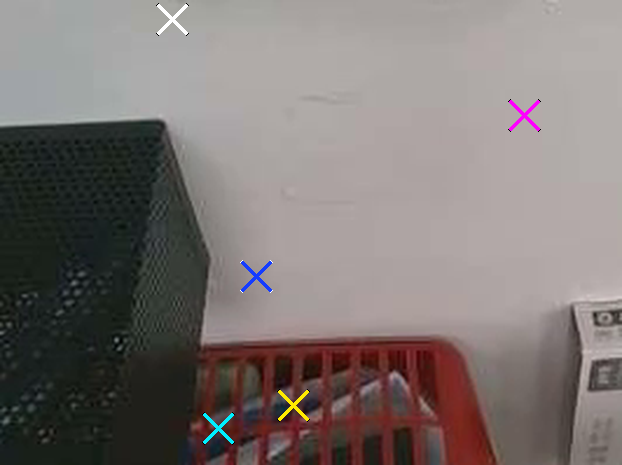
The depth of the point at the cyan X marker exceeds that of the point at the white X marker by 10 centimetres.
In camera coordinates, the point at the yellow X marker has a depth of 35 centimetres.
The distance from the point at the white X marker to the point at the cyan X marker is 16 centimetres.
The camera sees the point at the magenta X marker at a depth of 27 centimetres.
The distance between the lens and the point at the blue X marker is 34 centimetres.
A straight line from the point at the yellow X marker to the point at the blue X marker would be 5 centimetres long.
